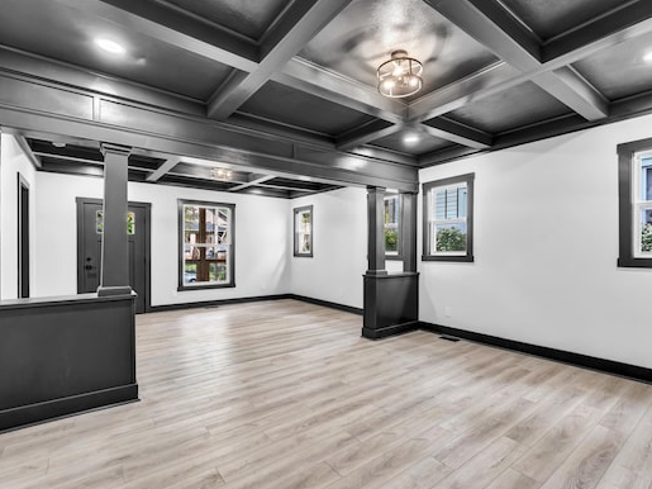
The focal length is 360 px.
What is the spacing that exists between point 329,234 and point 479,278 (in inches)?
140

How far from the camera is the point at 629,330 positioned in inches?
125

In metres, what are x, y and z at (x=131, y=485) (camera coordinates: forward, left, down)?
(1.95, 1.03, 1.29)

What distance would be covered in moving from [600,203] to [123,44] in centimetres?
430

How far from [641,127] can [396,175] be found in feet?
8.99

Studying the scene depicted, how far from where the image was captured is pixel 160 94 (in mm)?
3217

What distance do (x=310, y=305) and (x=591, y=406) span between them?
5520 millimetres

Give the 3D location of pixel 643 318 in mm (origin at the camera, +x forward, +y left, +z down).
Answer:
(3093, -2962, 689)

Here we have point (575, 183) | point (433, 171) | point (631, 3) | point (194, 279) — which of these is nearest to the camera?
point (631, 3)

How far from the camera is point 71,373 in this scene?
9.28ft

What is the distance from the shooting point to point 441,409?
105 inches

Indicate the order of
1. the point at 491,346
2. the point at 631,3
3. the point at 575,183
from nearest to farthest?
the point at 631,3 → the point at 575,183 → the point at 491,346

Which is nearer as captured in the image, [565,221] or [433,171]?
[565,221]

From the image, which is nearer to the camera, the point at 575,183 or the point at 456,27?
the point at 456,27

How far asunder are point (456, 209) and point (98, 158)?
5.29 meters

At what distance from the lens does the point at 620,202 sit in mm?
3234

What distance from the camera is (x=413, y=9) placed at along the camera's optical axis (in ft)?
6.79

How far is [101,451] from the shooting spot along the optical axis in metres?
2.29

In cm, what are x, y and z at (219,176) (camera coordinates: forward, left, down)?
(588, 168, -108)

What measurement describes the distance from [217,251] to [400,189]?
443 centimetres

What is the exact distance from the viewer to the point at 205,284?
754cm

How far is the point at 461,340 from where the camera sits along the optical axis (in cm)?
463

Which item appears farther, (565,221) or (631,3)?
(565,221)
